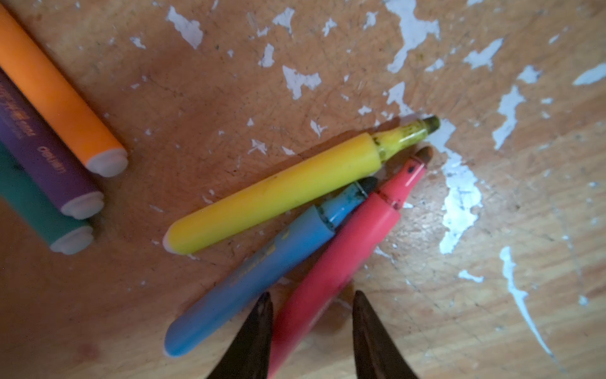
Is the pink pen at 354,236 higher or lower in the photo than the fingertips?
higher
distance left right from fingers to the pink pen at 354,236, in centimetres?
1.9 cm to the right
